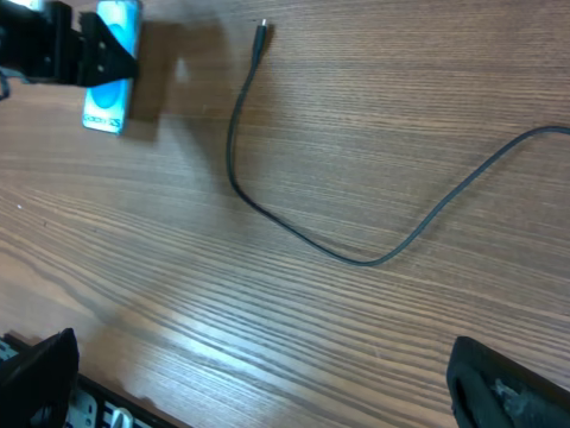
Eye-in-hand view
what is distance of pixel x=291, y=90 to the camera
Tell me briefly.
Roughly 14.5 inches.

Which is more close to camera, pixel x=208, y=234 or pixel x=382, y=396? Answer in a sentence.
Pixel x=382, y=396 is closest.

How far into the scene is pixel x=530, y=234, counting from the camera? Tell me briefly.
Depth: 11.5 inches.

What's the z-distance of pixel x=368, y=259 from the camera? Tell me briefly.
Estimated at 13.4 inches.

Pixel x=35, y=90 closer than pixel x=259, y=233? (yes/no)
No.

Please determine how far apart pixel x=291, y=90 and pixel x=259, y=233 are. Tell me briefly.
roughly 5.6 inches

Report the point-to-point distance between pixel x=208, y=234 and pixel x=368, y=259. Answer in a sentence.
I'd say 6.7 inches.

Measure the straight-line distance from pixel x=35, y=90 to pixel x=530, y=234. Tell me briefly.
Just about 24.7 inches.

